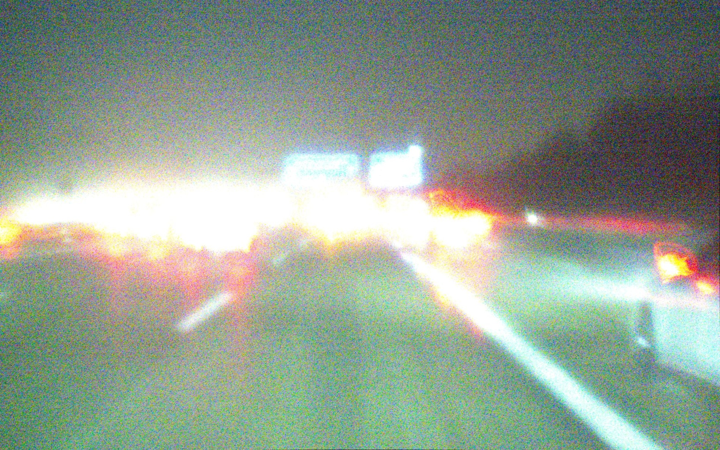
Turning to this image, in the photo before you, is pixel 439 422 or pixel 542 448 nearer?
pixel 542 448

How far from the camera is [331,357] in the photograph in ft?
42.4

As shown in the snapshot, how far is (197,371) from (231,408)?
1864 mm

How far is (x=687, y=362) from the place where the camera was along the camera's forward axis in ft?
32.5

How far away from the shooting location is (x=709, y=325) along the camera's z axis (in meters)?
9.25

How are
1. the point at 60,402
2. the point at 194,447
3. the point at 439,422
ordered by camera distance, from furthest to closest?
the point at 60,402, the point at 439,422, the point at 194,447

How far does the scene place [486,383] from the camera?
10.8 meters

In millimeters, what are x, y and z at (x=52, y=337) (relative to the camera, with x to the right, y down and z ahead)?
(-3319, 1267, 13994)

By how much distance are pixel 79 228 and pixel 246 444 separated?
138 ft

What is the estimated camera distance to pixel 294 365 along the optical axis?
12.0 metres

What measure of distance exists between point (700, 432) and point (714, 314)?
3.40 ft

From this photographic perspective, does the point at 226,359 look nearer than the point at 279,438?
No

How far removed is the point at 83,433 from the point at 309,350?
4.85 m

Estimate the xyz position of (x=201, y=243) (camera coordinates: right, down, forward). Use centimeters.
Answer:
(-395, 59, 3251)

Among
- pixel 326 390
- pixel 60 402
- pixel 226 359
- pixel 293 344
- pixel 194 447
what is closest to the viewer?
pixel 194 447

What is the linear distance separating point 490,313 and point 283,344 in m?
4.85

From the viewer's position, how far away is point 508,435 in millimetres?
8603

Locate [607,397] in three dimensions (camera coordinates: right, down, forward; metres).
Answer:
(1.92, 1.35, 9.88)

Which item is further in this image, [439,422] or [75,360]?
[75,360]

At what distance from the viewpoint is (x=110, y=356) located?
497 inches

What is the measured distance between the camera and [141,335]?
14351 millimetres

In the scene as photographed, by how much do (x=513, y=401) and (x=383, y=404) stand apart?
3.29 ft

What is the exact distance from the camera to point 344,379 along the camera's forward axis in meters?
11.0
